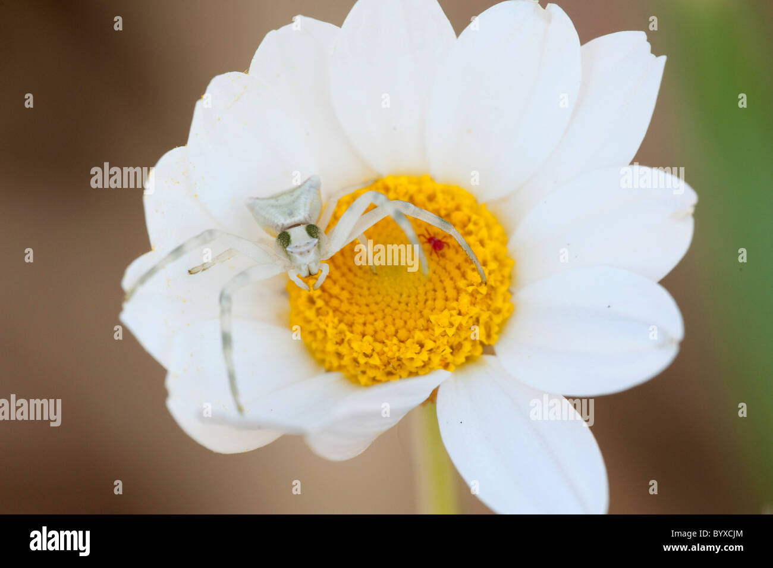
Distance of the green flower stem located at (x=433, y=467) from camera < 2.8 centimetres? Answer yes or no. No
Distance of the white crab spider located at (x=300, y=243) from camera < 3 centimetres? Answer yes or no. No
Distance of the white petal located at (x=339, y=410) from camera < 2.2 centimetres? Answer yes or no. No
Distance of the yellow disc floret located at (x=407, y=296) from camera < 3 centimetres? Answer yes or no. No
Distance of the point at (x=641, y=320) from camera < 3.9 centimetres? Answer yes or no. No
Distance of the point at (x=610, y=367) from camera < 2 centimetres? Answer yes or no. No
